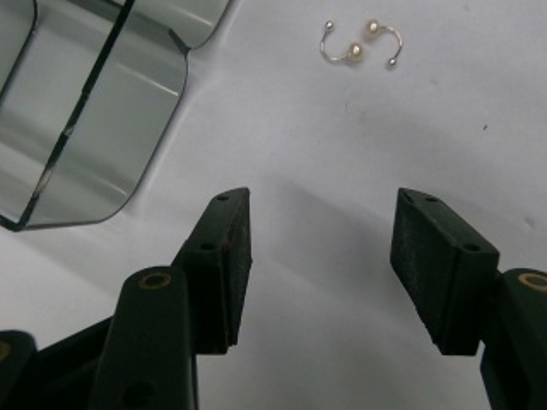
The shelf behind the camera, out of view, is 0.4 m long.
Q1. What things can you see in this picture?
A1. A pair of pearl earrings and part of a clear divided container sit on a white surface, with two black gripper jaws in front.

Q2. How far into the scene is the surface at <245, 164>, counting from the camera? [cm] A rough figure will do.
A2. 13 cm.

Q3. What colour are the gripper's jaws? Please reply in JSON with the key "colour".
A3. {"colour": "black"}

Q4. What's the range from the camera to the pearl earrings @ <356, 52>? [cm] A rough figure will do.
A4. 12 cm.

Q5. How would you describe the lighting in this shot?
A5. The lighting is rather dim and soft, with faint shadows on the surface.

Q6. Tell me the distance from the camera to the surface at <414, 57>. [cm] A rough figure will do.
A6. 12 cm.

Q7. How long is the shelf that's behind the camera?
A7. The shelf behind the camera is 0.4 m long.

